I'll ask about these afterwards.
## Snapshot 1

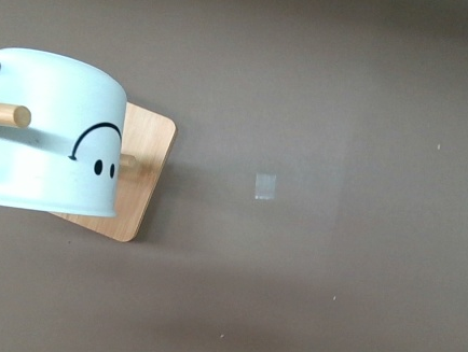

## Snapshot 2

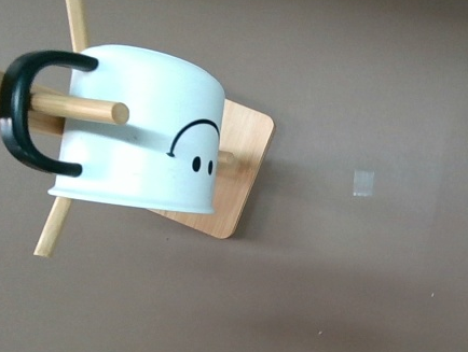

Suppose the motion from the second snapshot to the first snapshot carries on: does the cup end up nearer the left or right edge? left
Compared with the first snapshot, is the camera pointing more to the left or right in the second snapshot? left
